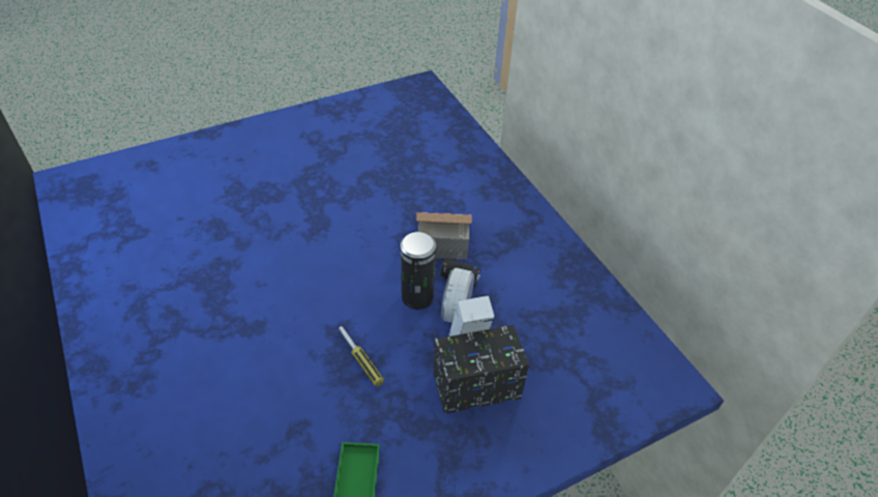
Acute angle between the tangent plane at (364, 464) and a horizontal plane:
0 deg
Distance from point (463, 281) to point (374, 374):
194 millimeters
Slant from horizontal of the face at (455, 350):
0 deg
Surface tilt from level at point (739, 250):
90 deg
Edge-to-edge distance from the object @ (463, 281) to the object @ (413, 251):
25 millimeters
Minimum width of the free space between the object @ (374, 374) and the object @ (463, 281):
128 millimeters
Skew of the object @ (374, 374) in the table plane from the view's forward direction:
36 deg
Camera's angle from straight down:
43 deg
